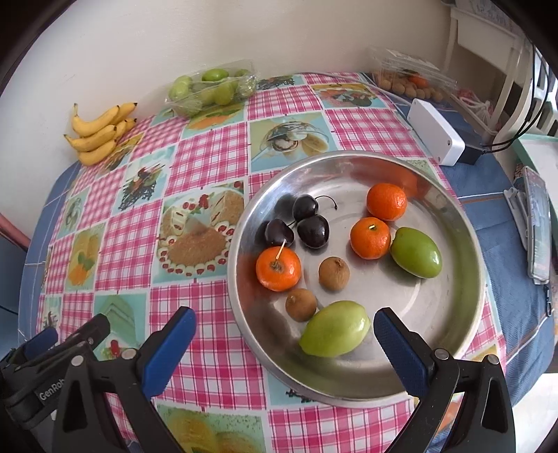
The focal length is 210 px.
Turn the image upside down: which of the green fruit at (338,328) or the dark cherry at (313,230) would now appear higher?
the green fruit
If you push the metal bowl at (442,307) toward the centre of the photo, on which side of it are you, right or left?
right
